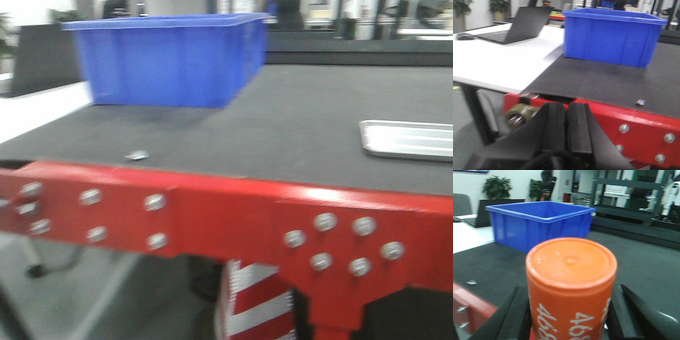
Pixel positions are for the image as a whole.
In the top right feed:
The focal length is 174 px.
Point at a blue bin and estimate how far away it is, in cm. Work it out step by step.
Location: (612, 35)
Endpoints: (564, 30), (657, 42)
Size in the image = √((657 - 564)² + (42 - 30)²) = 94 px
True size ≈ 32.1 cm
Depth = focal length · true size / size in the image = 174 · 32.1 / 94 = 59.4 cm
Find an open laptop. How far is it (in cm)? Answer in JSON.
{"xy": [520, 25], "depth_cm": 85.5}
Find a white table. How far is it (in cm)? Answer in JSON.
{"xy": [495, 63], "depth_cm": 63.8}
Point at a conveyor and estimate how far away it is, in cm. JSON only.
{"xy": [606, 83], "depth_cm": 50.9}
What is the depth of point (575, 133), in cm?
8.9
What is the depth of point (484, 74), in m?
0.55
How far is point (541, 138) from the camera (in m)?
0.08
